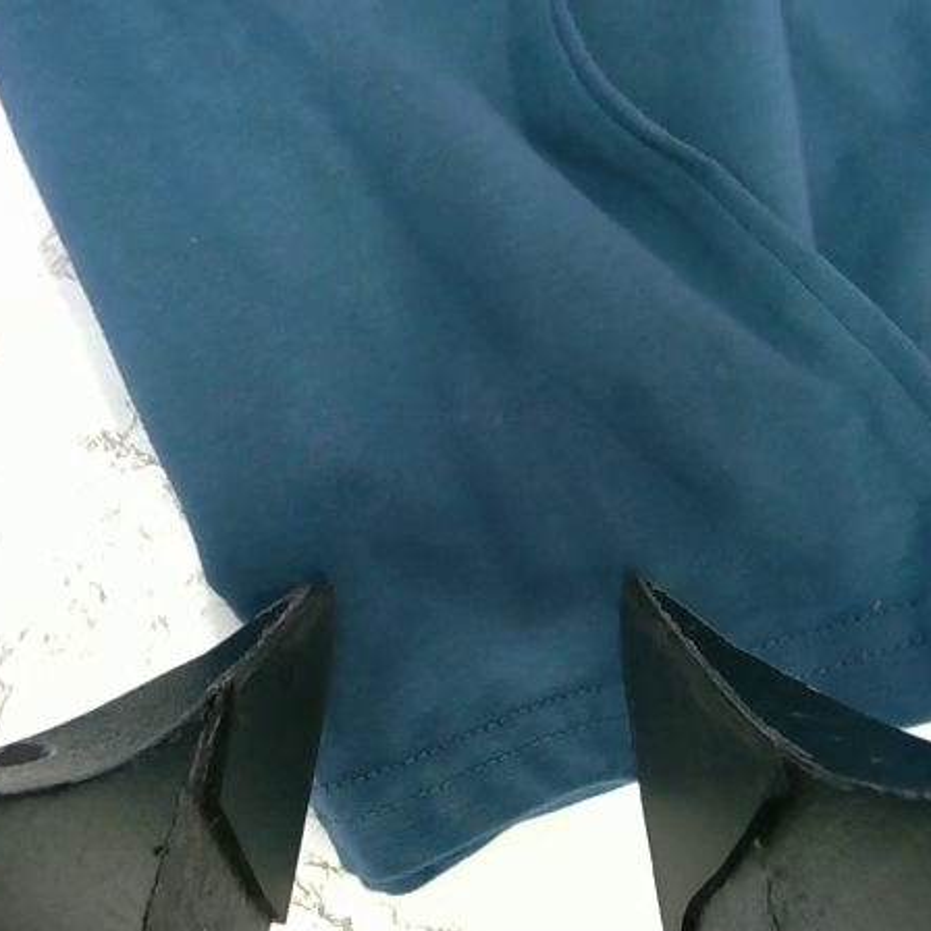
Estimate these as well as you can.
### What lateral offset separates the cloth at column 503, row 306 from the gripper's fingertips?
Right by 6 mm

